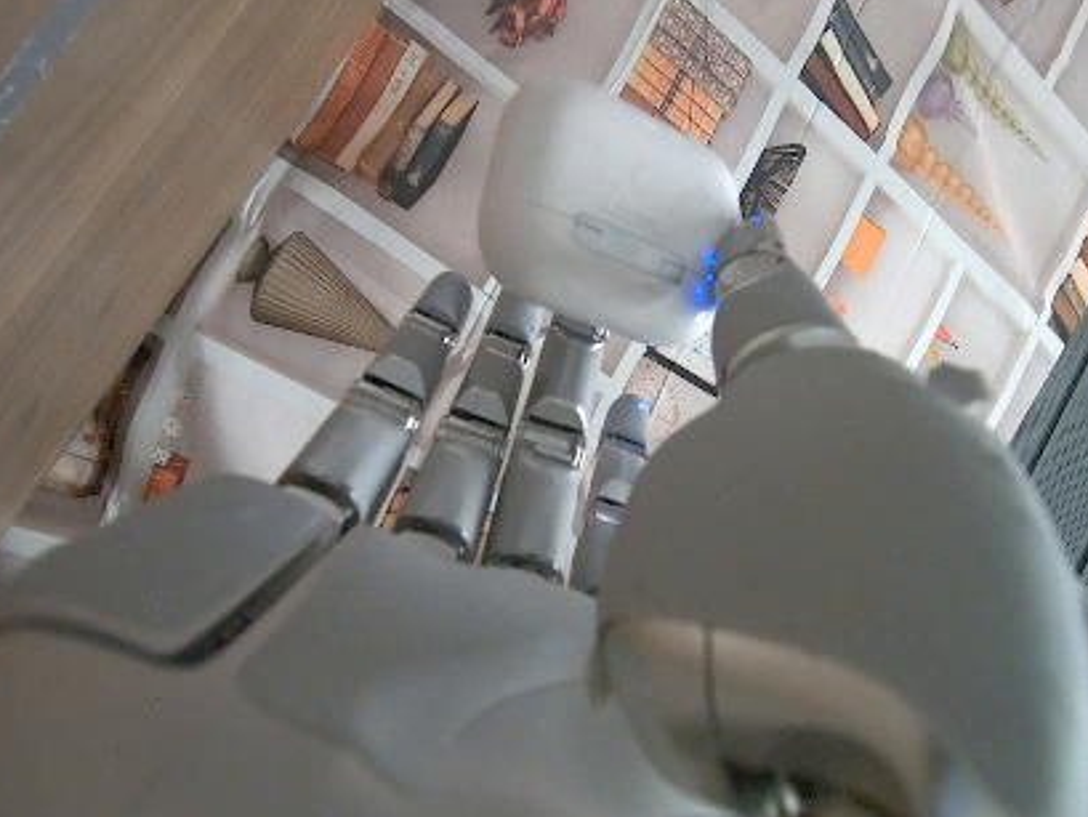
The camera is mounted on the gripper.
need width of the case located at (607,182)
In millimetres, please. 50 mm
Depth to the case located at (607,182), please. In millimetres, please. 121 mm
